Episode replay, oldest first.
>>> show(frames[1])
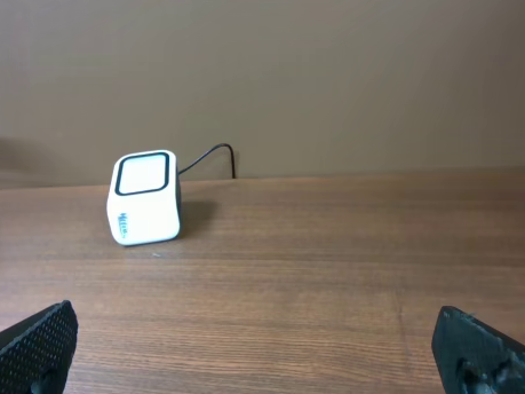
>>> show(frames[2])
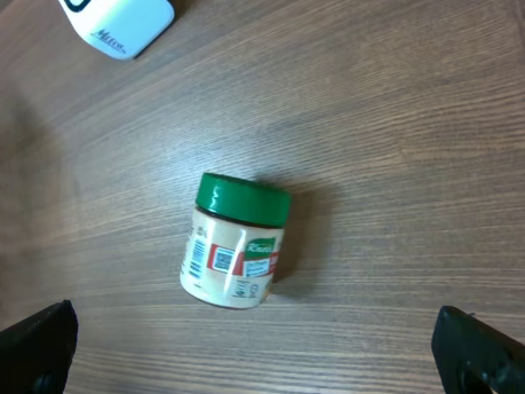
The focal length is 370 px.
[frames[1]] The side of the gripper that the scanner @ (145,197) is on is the left.
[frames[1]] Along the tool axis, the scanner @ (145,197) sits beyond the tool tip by 35.4 cm.
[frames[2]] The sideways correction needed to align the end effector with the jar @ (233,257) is 1.4 cm to the left.
